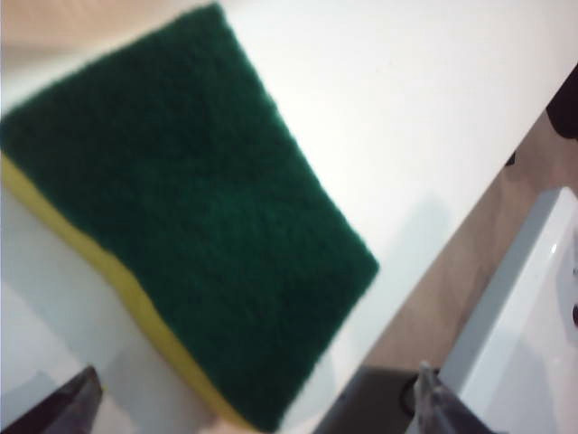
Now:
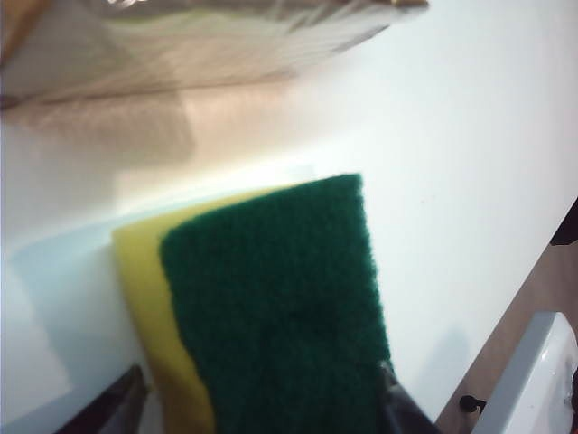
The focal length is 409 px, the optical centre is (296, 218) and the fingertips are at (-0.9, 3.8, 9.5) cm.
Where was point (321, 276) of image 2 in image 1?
[210, 125]
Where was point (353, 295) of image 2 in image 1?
[260, 135]
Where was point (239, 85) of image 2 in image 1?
out of view
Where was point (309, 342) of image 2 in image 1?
[228, 192]
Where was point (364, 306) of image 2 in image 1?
[276, 142]
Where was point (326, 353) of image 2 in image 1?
[252, 197]
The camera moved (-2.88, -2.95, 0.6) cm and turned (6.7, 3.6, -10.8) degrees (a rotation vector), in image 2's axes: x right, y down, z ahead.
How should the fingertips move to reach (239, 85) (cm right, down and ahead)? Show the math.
Match in image 1: out of view, so can't triangulate
Estimated depth ≈ 12.7 cm
Right of the camera = (x - centre x) * depth / focal length = (239 - 296) * 12.7 / 409 = -1.8 cm
Down from the camera = (y - centre y) * depth / focal length = (85 - 218) * 12.7 / 409 = -4.1 cm
Offset = (right, down, depth) - fingertips = (-1.8, -4.1, 12.7) - (-0.9, 3.8, 9.5) = (-0.9, -7.9, 3.2) cm
Between the fingers? no
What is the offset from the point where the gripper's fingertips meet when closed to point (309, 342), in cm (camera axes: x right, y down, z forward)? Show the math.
Match in image 1: (228, 192)
Lens distortion: small
Without the rotation = (228, 192) rotated by (-6.7, -3.6, 10.8) degrees = (203, 225)
Disparity in y = 225 - 342 = -117 px
Pixels from centre = 225 - 218 = 7 px
Depth = (focal length * move down - pixels from centre * move ahead) / disparity = (409 * (-2.95) - 7 * 0.6) / (-117) = (-1206.55 - 4.2) / (-117) = -1210.75 / (-117) = 10.3 cm
Right of the camera = (x - centre x) * depth / focal length = (309 - 296) * 10.3 / 409 = 0.3 cm
Down from the camera = (y - centre y) * depth / focal length = (342 - 218) * 10.3 / 409 = 3.1 cm
Offset = (right, down, depth) - fingertips = (0.3, 3.1, 10.3) - (-0.9, 3.8, 9.5) = (1.2, -0.7, 0.8) cm
Between the fingers? maybe
